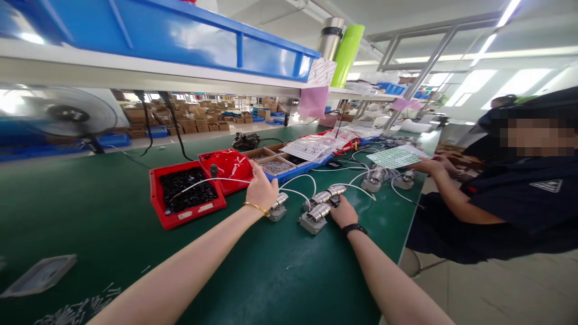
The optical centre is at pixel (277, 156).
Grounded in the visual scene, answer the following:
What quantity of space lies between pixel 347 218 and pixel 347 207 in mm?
46

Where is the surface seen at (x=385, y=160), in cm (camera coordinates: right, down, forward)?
(54.0, 2.5, 69.9)

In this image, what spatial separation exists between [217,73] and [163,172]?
1.565 feet

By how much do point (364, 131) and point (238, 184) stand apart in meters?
1.196

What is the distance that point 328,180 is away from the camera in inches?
31.71

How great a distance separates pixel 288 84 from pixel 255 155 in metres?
0.489

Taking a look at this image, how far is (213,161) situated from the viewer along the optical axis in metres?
0.532

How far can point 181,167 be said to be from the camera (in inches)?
20.88

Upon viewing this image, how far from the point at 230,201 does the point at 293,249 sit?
274 mm

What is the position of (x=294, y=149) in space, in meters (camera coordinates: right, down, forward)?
(0.093, -0.051, 0.750)

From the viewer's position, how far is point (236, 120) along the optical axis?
4765mm

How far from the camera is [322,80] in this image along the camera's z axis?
0.445 m

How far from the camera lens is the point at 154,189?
0.394m

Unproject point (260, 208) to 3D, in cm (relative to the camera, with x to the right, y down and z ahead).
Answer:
(-3.5, 14.2, 28.8)

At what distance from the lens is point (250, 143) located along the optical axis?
935 mm

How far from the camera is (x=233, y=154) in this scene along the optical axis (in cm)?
58.7

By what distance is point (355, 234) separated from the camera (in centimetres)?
34.7
